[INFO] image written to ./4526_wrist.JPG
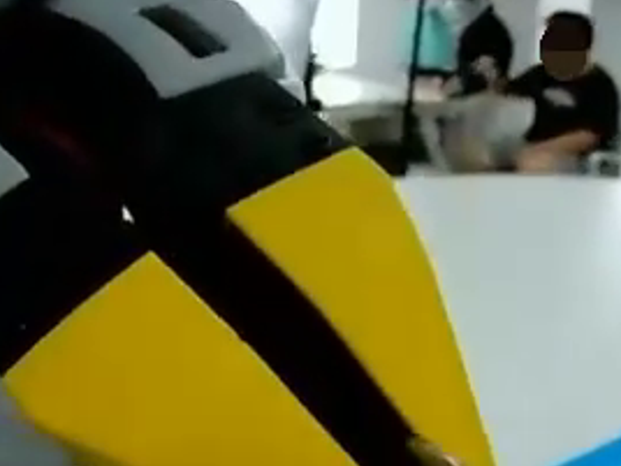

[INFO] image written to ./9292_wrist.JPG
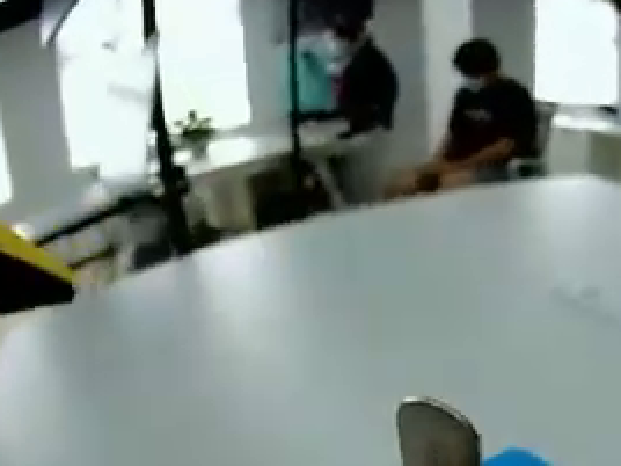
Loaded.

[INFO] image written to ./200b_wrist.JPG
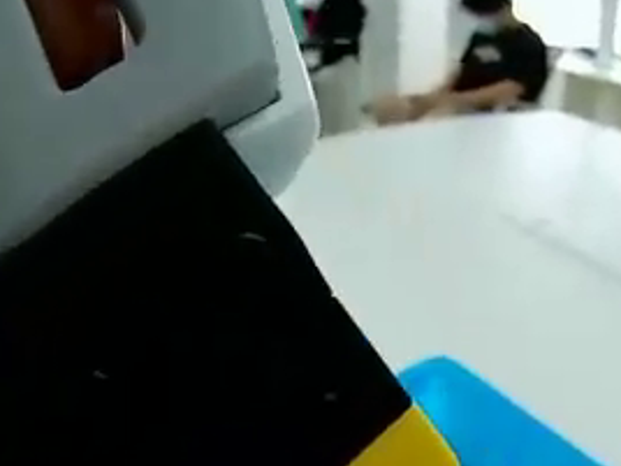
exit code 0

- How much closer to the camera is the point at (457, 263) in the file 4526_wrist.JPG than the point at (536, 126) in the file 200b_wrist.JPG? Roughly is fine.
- 35 centimeters
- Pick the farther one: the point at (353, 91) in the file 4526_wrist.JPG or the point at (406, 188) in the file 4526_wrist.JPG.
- the point at (353, 91) in the file 4526_wrist.JPG
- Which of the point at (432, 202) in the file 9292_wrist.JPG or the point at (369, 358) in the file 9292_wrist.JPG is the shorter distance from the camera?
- the point at (369, 358) in the file 9292_wrist.JPG
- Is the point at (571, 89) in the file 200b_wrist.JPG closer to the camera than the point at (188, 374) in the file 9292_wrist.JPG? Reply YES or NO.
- NO
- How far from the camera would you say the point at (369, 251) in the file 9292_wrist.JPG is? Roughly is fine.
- 61 centimeters
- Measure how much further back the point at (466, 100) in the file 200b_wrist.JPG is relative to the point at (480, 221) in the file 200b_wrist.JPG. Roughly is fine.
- 154 centimeters
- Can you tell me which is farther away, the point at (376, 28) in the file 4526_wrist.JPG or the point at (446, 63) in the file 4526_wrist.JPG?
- the point at (376, 28) in the file 4526_wrist.JPG
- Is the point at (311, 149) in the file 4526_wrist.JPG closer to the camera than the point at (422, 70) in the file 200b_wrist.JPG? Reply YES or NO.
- YES
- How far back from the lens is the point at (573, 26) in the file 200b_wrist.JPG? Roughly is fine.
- 432 centimeters
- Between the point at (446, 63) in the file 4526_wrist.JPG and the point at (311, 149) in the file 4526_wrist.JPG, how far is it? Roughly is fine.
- 186 centimeters
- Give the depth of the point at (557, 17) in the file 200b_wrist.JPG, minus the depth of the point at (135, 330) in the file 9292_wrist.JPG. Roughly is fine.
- 371 centimeters
